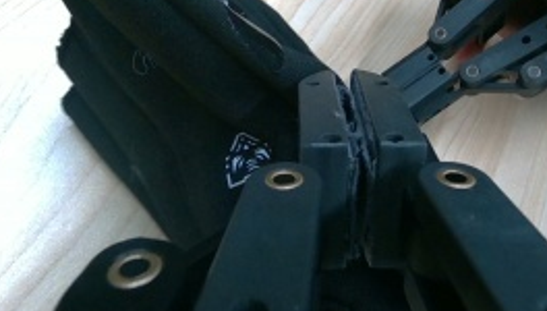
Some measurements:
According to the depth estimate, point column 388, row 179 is 8 cm from the camera.
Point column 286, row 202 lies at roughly 7 cm from the camera.
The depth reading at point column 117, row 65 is 13 cm.
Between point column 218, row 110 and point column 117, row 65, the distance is 4 cm.
